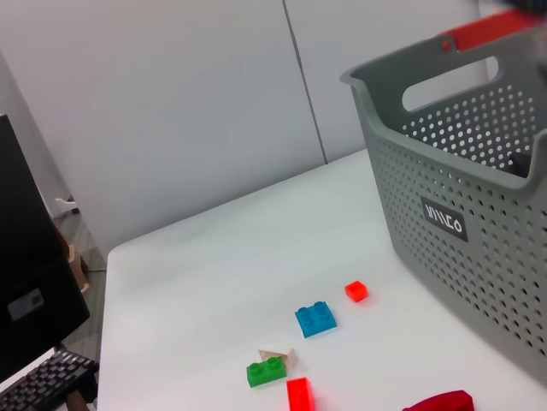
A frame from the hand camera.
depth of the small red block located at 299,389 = 15.2 inches.
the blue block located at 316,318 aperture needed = 1.3 inches.
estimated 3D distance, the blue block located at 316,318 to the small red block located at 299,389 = 4.1 inches.
